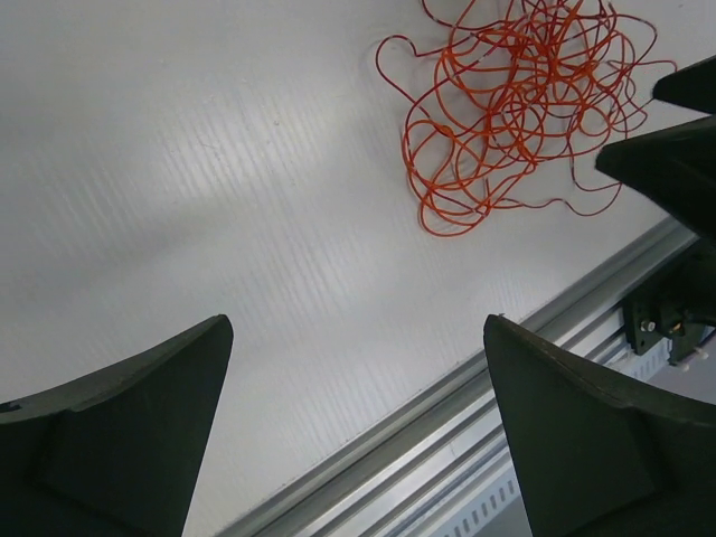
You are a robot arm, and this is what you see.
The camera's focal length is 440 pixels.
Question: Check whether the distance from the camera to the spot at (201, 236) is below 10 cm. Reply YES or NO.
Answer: NO.

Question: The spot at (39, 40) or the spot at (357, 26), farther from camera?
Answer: The spot at (357, 26).

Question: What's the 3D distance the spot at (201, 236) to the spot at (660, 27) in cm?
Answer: 40.6 cm.

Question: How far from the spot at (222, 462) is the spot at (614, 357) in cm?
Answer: 38.1 cm.

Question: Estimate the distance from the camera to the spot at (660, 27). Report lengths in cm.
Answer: 35.1 cm.

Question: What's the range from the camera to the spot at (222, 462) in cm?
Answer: 27.0 cm.

